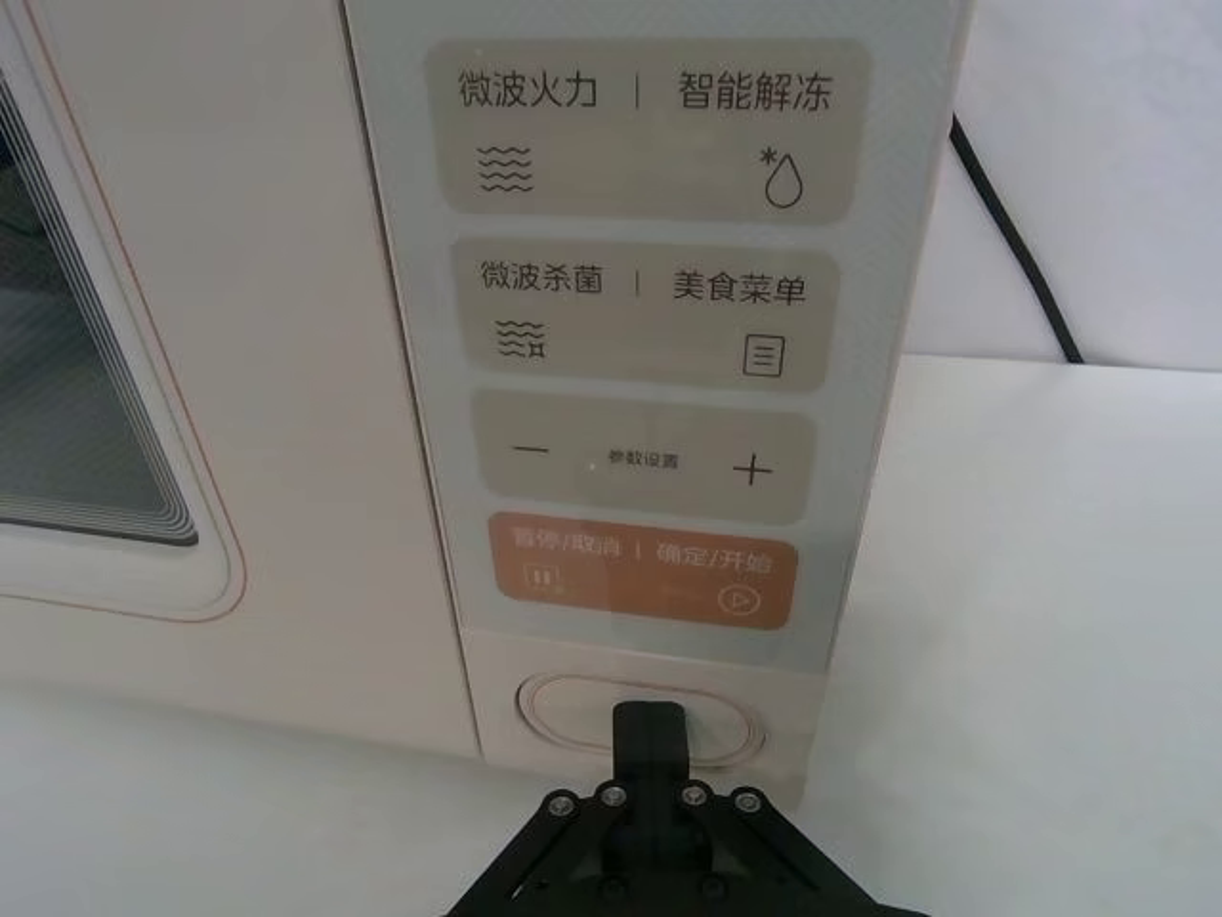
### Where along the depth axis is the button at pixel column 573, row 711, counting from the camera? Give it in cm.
Around 17.4 centimetres.

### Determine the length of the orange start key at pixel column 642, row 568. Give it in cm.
Around 5.9 centimetres.

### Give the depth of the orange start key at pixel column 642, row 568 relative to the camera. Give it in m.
Around 0.145 metres.

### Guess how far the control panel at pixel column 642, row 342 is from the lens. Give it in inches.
Around 4.7 inches.

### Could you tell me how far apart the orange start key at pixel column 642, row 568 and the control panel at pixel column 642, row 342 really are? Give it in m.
Around 0.047 metres.

